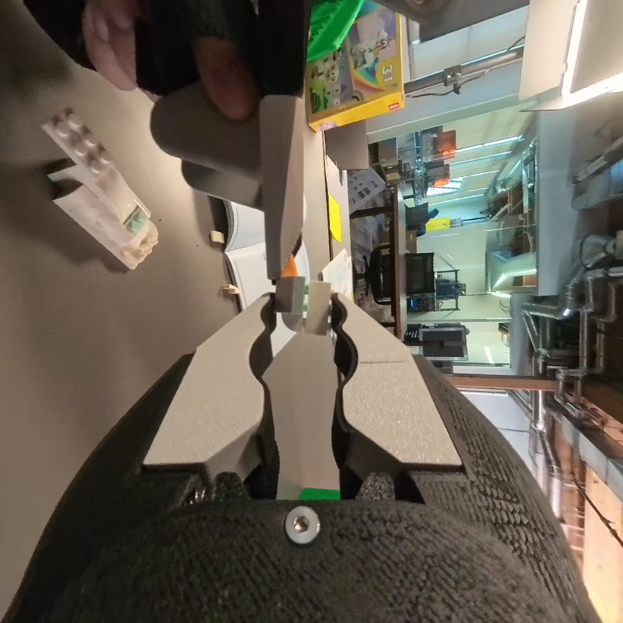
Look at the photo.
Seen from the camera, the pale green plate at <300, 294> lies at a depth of 12.0 centimeters.
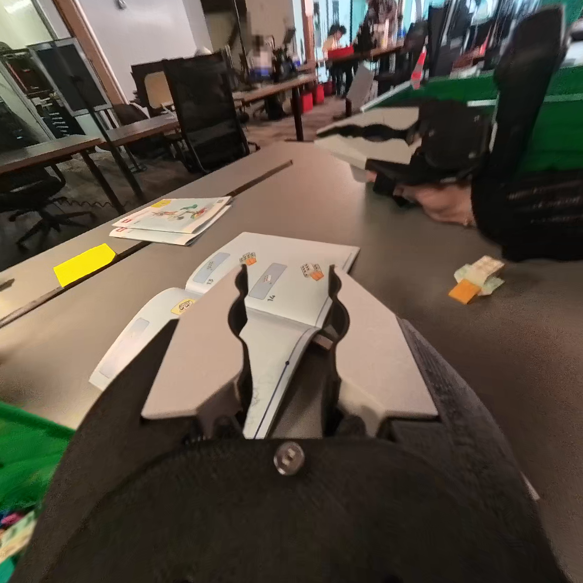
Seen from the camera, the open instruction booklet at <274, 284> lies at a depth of 26.2 centimeters.
